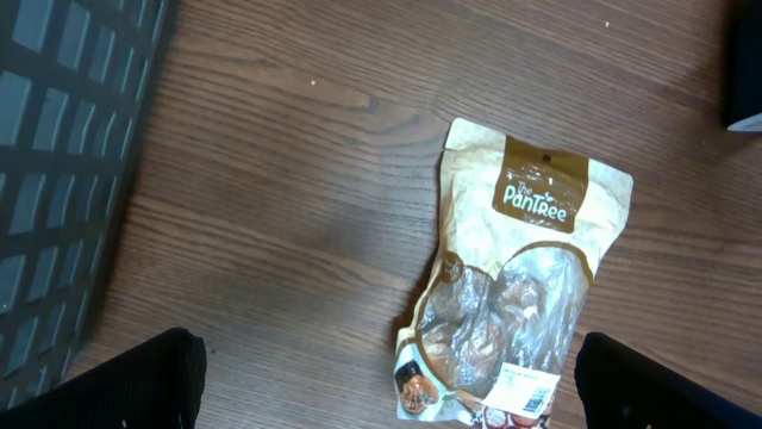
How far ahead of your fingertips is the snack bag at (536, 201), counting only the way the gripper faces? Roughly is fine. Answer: 193 mm
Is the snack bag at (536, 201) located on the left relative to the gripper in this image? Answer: No
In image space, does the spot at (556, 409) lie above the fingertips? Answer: No
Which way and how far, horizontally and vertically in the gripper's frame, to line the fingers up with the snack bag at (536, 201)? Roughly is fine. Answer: Right by 116 mm, then down by 46 mm
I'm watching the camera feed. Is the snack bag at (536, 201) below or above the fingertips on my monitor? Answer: Above
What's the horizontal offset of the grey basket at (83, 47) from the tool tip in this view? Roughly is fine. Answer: Left by 134 mm
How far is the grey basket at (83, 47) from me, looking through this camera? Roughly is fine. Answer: 173 mm
